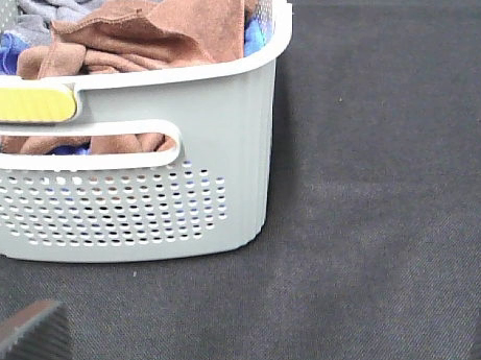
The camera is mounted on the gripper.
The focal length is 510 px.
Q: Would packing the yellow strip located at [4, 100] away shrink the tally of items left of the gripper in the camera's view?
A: yes
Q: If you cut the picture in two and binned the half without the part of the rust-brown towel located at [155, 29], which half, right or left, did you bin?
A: right
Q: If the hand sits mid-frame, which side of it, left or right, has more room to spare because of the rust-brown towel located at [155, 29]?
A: right
